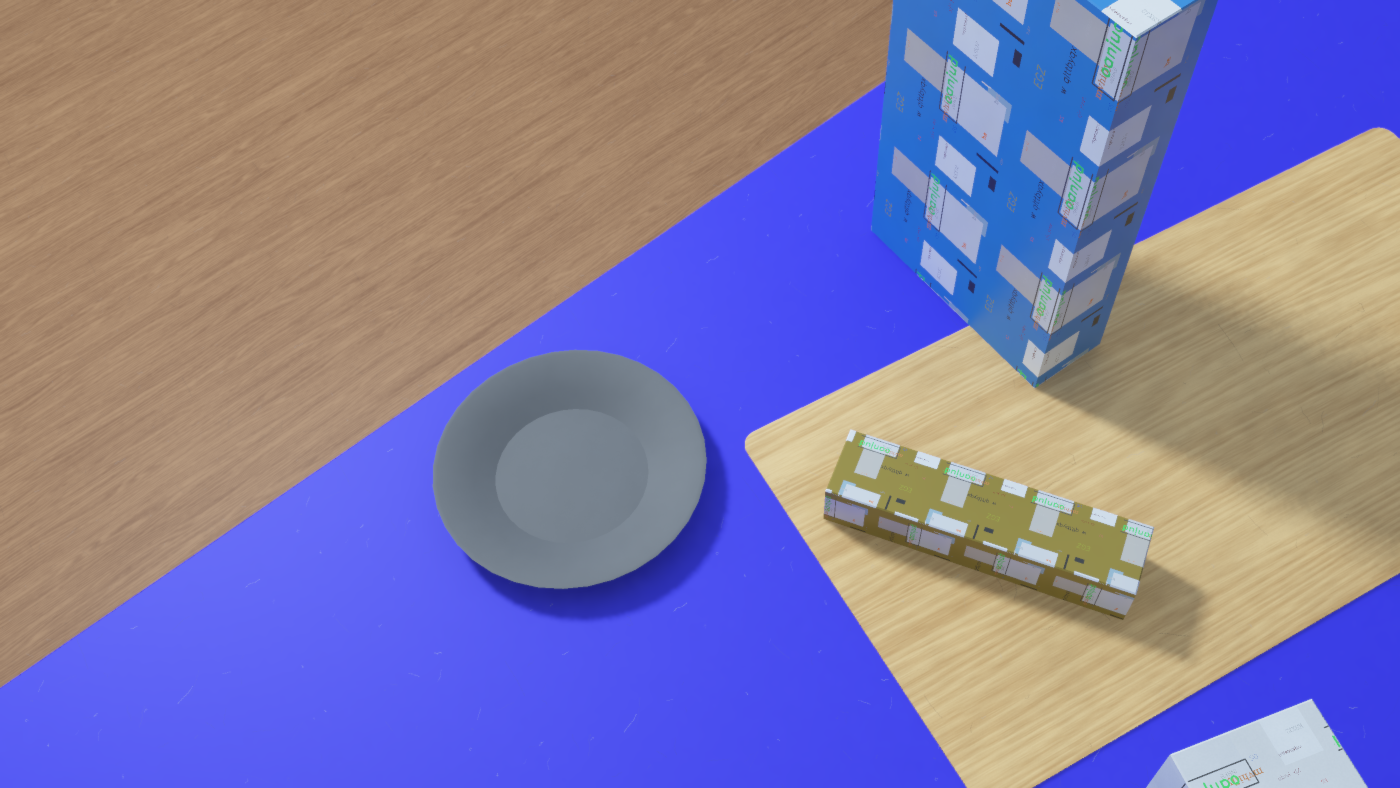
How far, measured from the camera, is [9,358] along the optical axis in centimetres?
202.7

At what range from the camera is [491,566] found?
2.927 ft

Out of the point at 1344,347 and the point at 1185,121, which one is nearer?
the point at 1344,347

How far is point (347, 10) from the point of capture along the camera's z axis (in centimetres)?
238.3

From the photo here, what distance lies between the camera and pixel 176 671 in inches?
34.75

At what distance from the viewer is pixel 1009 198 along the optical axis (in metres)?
0.869

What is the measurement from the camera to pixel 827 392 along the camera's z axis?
0.973m

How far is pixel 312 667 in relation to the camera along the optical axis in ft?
2.889

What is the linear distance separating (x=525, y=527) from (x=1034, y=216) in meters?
0.371

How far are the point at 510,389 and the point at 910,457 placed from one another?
27.2 centimetres

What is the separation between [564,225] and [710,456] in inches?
48.06

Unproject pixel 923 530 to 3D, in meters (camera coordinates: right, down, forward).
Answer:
(0.137, 0.084, 0.880)

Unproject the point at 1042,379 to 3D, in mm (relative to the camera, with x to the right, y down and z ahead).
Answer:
(229, -10, 963)

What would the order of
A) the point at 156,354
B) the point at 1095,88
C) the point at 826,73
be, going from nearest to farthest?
the point at 1095,88, the point at 156,354, the point at 826,73

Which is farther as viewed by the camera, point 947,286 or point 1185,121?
point 1185,121

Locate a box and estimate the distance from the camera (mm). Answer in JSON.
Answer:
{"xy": [988, 524], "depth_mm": 871}

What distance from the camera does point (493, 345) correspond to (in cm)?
200.7

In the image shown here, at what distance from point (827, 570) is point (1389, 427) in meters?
0.383
